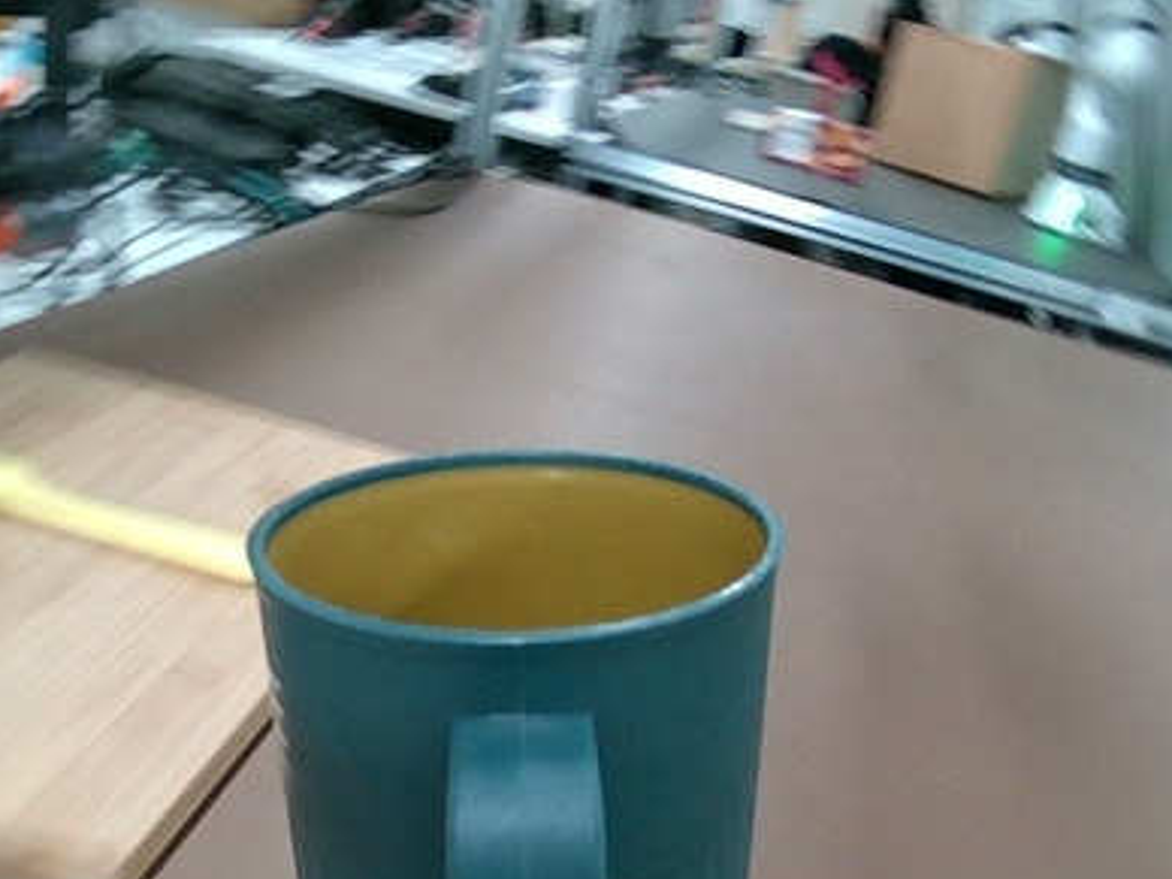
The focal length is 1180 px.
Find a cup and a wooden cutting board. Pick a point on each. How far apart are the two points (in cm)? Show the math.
Cup: at (515, 638), depth: about 14.2 cm
Wooden cutting board: at (58, 690), depth: about 38.2 cm
Offset across the image: about 17.1 cm
Depth offset = 38.2 - 14.2 = 24.0 cm
Straight-line distance = sqrt(offset across the image^2 + depth offset^2) = sqrt(17.1^2 + 24.0^2) = 29.5 cm
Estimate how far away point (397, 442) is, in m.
0.66
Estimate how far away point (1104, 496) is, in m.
0.90
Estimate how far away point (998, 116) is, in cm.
251.6
